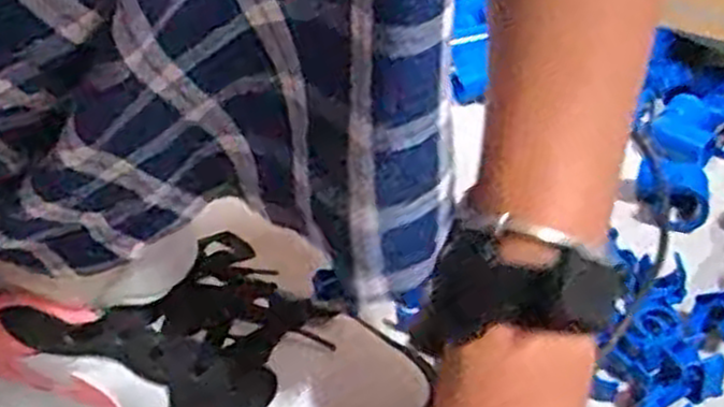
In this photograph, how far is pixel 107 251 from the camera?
32.3cm

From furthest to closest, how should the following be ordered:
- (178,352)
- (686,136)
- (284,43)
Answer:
(686,136)
(178,352)
(284,43)

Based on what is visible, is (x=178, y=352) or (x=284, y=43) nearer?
(x=284, y=43)

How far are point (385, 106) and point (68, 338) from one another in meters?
0.20

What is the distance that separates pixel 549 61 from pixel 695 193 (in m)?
0.29

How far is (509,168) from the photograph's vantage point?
29.0cm

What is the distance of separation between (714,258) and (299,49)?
35.4 centimetres

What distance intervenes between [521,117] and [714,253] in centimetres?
28.0

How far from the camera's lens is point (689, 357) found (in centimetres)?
41.7

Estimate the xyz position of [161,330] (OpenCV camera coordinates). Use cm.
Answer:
(-8.2, 5.3, 36.8)

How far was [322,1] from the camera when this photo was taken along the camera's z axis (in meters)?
0.23

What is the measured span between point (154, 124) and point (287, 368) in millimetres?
156

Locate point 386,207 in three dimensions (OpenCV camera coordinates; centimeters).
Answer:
(0.8, 0.1, 25.5)

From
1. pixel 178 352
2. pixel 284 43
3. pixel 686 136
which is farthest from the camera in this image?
pixel 686 136

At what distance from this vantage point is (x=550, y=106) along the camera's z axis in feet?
0.91

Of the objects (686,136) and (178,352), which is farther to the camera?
(686,136)

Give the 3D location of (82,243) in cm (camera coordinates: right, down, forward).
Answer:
(-10.0, 1.5, 32.3)

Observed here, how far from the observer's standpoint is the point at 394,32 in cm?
21.4

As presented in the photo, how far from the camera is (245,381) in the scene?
1.205 feet

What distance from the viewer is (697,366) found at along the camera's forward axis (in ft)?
1.35

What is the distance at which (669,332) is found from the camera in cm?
43.3

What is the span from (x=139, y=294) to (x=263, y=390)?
65mm
